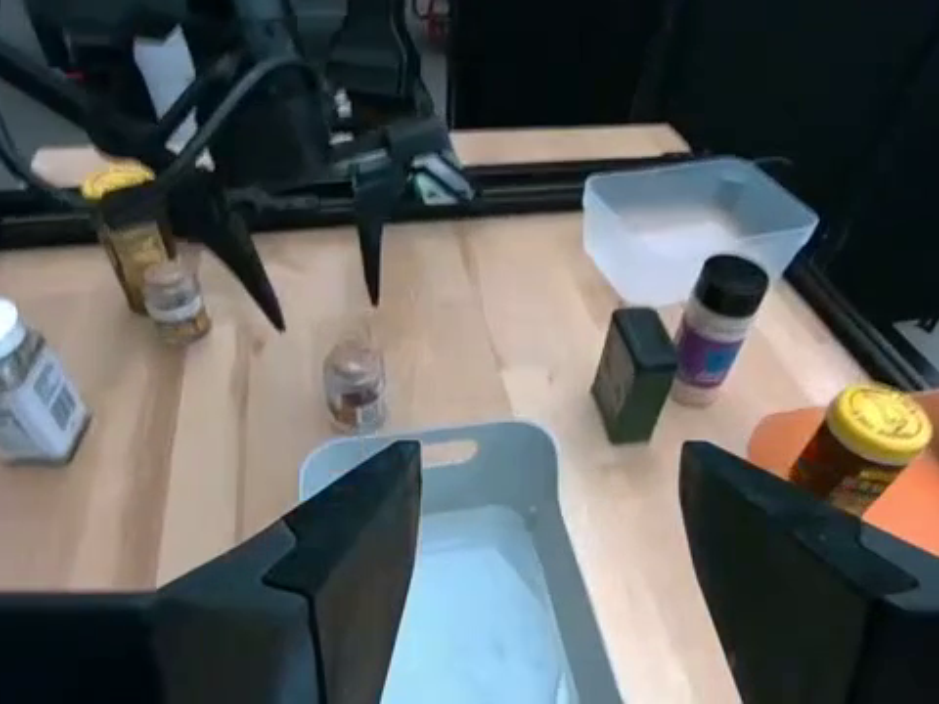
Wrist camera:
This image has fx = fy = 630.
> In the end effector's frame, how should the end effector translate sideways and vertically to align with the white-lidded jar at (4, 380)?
284 millimetres to the left, 82 millimetres down
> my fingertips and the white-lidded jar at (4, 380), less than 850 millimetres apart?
yes
